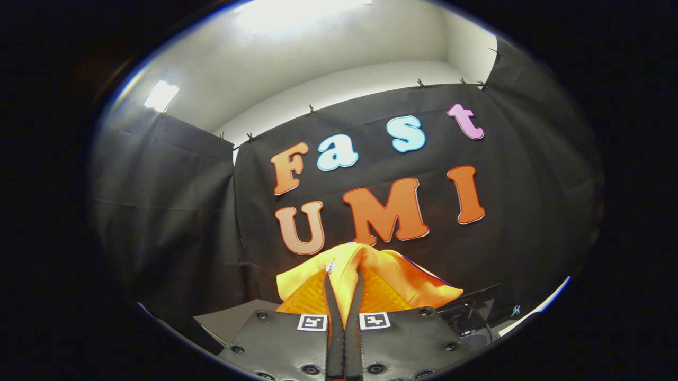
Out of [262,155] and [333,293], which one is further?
[262,155]

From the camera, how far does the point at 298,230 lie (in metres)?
0.89

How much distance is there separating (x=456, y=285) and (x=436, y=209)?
48.6cm

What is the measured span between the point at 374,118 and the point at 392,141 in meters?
0.22

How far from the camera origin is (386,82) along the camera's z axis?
1.33 meters

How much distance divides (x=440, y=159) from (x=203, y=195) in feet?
4.37

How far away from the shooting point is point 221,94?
1407 mm

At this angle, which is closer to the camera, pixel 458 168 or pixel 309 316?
pixel 309 316

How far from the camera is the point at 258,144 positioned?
114.8 cm

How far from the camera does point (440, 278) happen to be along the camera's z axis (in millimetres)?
627

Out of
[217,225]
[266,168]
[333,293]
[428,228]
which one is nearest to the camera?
[333,293]

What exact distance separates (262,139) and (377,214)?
40.92 inches

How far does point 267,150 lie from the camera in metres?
1.10

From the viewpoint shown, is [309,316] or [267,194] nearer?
[309,316]

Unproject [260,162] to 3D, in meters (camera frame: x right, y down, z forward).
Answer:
(-0.589, -0.253, 1.085)

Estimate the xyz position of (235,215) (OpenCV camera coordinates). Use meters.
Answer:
(-0.710, 0.164, 0.953)

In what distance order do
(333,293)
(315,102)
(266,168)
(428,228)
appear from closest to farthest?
(333,293) < (428,228) < (266,168) < (315,102)

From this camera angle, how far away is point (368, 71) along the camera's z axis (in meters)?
1.46

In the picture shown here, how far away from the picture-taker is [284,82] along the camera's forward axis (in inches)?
63.21

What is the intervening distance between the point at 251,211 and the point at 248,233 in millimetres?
157

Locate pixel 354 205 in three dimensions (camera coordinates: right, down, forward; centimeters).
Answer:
(5.0, 6.8, 83.4)

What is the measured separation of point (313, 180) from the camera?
0.94 meters

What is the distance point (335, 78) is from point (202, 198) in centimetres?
191.5
